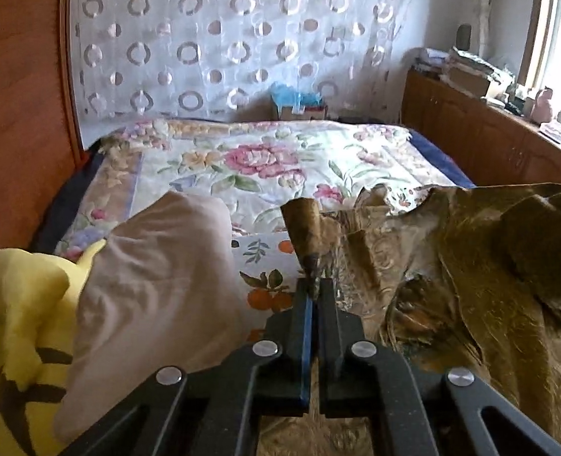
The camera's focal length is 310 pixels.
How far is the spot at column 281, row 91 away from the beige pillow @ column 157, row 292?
1.82 metres
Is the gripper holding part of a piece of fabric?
Yes, it is.
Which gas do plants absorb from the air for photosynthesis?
Carbon dioxide.
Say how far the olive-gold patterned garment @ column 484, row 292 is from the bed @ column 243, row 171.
0.84 metres
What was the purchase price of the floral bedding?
The photo cannot show that.
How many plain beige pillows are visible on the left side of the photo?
There is one plain beige pillow.
